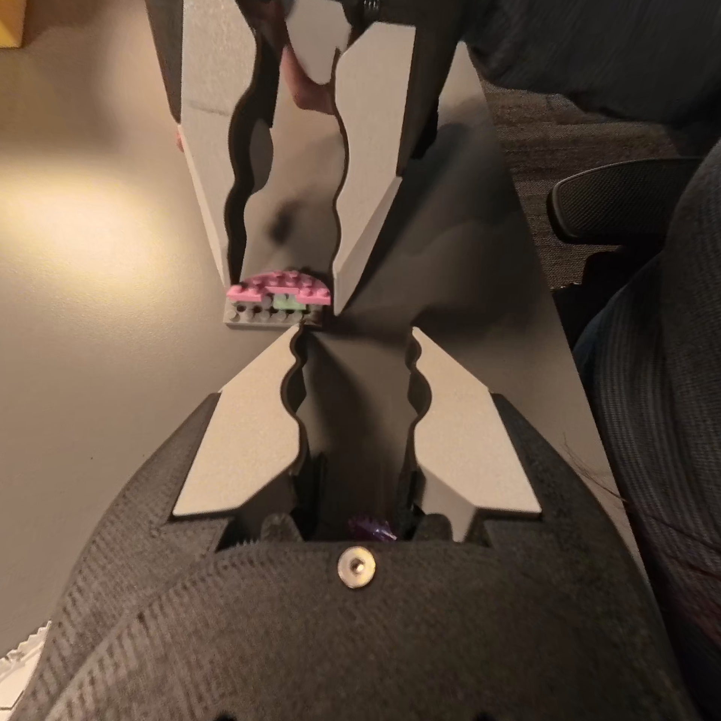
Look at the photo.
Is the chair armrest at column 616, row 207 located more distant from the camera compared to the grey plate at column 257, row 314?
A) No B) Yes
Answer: B
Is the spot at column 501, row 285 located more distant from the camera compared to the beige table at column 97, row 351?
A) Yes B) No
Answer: A
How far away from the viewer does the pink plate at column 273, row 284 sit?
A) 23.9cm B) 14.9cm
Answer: B
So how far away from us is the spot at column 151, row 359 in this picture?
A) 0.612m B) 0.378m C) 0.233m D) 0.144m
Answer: D
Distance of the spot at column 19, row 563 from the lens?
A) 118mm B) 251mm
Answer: A
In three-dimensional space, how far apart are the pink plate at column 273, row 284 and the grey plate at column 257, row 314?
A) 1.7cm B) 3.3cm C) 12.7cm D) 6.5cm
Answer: A
